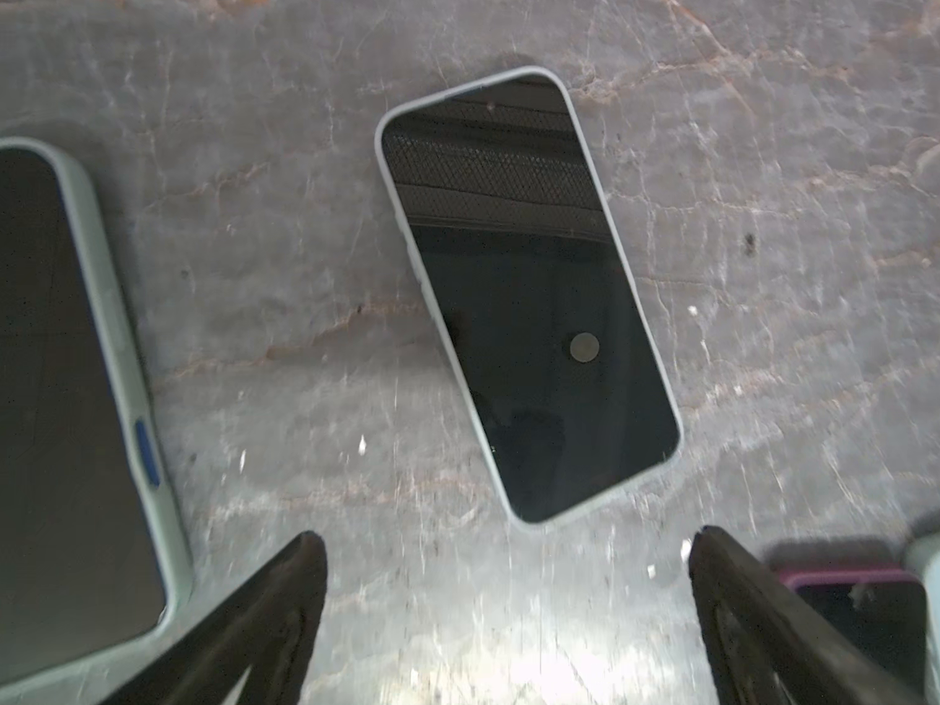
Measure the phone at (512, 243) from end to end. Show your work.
Physical size ≈ 15.4 cm
Endpoints: (459, 87), (598, 493)
Apparent size = √((598 − 459)² + (493 − 87)²) = 429 px
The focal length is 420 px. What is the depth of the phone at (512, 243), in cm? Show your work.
Distance = focal length × physical size / apparent size = 420 × 15.4 / 429 = 15.1 cm
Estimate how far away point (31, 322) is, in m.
0.127
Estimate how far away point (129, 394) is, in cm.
13.3
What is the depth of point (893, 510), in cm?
18.6
